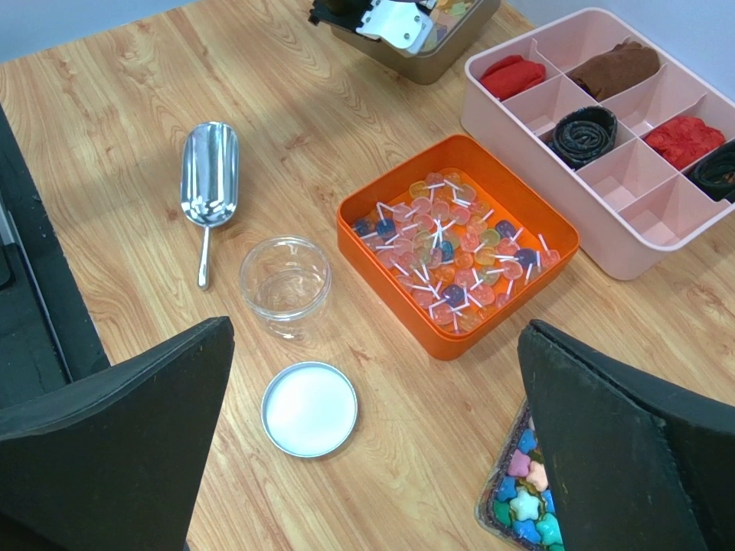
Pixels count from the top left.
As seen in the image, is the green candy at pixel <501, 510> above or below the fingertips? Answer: The green candy at pixel <501, 510> appears below the fingertips in the image.
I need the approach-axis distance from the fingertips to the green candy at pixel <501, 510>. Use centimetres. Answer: Estimated 2.5 cm.
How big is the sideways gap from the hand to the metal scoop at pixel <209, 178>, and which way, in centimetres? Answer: 17.0 cm to the left to line up with the metal scoop at pixel <209, 178>.
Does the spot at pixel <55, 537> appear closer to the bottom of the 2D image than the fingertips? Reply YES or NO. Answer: YES.
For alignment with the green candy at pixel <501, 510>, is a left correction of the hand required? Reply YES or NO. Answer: NO
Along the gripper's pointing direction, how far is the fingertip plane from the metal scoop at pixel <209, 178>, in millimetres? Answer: Around 315 mm forward.
